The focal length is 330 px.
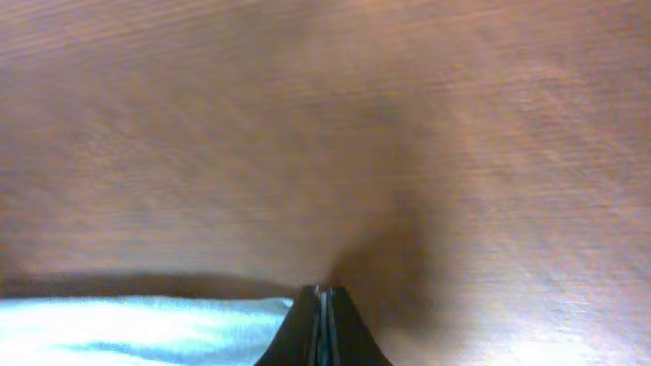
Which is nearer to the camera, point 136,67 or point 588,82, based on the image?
point 588,82

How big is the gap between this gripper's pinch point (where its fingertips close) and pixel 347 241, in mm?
19

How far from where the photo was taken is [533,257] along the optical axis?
9.0 cm

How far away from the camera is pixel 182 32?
114mm

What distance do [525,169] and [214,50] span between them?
103mm

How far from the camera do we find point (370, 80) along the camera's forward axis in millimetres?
99

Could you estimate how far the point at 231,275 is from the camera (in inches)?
4.35

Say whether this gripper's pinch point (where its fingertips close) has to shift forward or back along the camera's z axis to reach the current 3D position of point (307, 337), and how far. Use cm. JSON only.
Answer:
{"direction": "back", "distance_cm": 3.1}

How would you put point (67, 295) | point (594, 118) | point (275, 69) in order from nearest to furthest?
1. point (594, 118)
2. point (275, 69)
3. point (67, 295)

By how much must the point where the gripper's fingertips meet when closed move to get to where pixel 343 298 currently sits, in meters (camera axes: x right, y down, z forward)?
(0.005, -0.006, -0.012)

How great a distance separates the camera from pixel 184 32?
0.374ft

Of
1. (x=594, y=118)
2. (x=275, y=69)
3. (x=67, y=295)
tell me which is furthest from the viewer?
(x=67, y=295)

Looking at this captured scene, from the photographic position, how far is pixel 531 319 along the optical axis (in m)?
0.090

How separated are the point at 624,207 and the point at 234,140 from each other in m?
0.112

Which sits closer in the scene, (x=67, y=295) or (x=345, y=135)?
(x=345, y=135)

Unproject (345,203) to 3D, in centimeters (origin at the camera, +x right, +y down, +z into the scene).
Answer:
(0.7, 0.7, 10.1)

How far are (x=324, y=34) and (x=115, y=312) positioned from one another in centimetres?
12.3

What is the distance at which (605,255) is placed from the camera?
0.085m

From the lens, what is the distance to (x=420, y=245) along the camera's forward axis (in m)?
0.096

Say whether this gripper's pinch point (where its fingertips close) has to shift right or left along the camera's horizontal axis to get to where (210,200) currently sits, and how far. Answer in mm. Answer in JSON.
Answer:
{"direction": "left", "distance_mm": 38}

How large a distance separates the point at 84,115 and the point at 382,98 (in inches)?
4.39

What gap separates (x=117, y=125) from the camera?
12.1 cm

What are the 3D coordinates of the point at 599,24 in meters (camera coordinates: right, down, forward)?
(0.072, -0.041, 0.085)

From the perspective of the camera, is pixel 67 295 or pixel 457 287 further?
pixel 67 295

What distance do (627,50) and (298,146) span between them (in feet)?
0.298

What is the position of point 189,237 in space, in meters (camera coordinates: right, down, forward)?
(-0.046, 0.019, 0.114)

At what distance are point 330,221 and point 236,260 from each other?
1.38 inches
